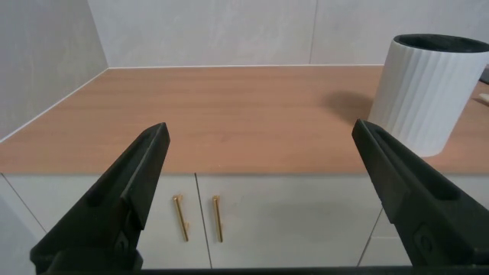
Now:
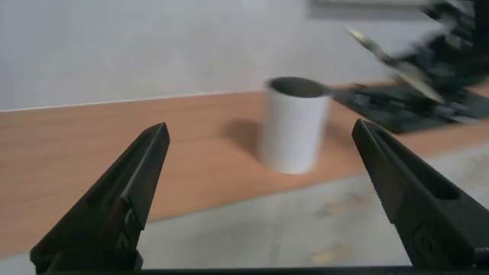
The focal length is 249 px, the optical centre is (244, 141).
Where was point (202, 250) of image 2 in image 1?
[287, 220]
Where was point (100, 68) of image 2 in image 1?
[214, 32]
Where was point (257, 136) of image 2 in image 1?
[369, 110]
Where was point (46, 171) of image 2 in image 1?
[159, 114]
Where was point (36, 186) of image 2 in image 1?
[150, 123]
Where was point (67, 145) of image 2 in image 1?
[178, 96]
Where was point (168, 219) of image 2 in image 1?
[258, 175]
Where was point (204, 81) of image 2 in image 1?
[312, 51]
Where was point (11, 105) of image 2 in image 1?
[142, 63]
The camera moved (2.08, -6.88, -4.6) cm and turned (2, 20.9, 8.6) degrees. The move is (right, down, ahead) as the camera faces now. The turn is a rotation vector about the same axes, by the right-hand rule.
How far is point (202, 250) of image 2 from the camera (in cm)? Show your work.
Match in image 1: (287, 220)
Lens distortion: small
With the camera's turn undone = (287, 220) rotated by (-2, -20.9, -8.6) degrees = (208, 229)
Shift in y = 229 - 250 = -21 px
Pixels from centre = 229 - 141 = 88 px
Depth = (focal length * move down - pixels from centre * move ahead) / shift = (249 * (-6.88) - 88 * (-4.6)) / (-21) = (-1713.12 - (-404.8)) / (-21) = -1308.32 / (-21) = 62.3 cm
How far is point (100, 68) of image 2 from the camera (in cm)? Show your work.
Match in image 1: (214, 32)
Lens distortion: small
With the camera's turn undone = (214, 32) rotated by (-2, -20.9, -8.6) degrees = (96, 42)
Shift in y = 42 - 68 = -26 px
Pixels from centre = 42 - 141 = -99 px
Depth = (focal length * move down - pixels from centre * move ahead) / shift = (249 * (-6.88) - (-99) * (-4.6)) / (-26) = (-1713.12 - 455.4) / (-26) = -2168.52 / (-26) = 83.4 cm
